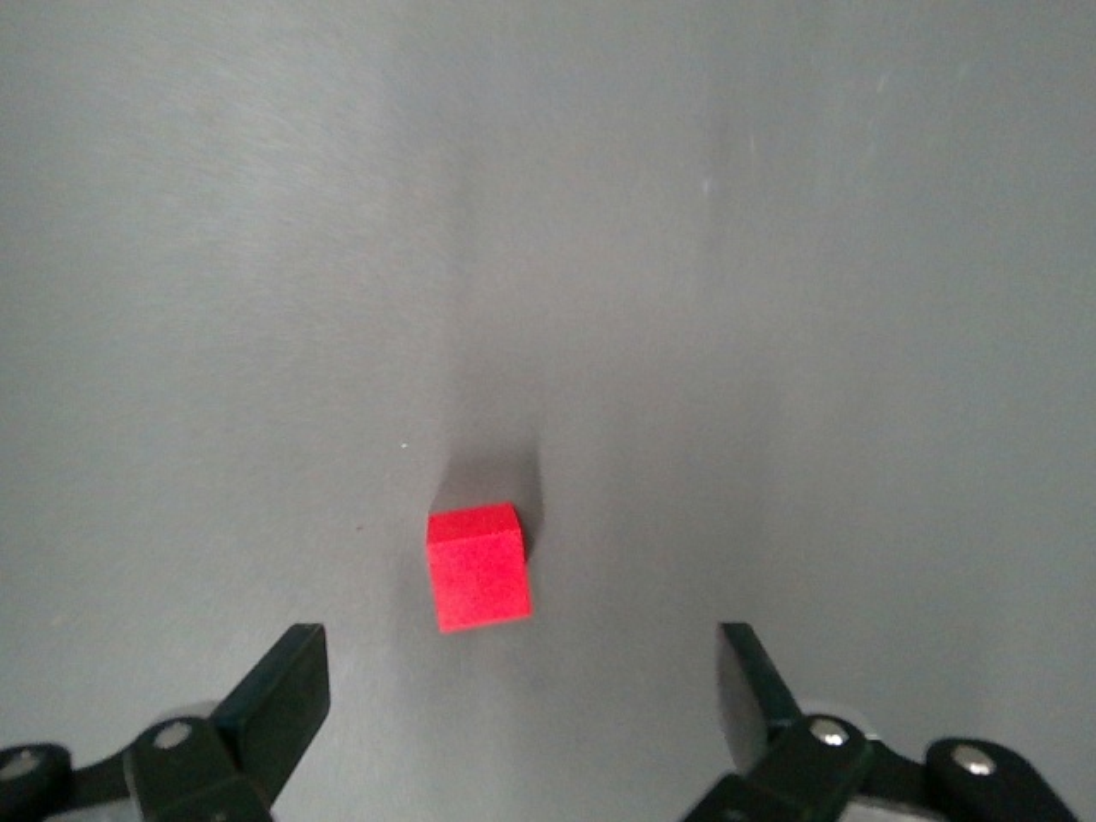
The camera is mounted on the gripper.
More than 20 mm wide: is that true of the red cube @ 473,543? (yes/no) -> Yes
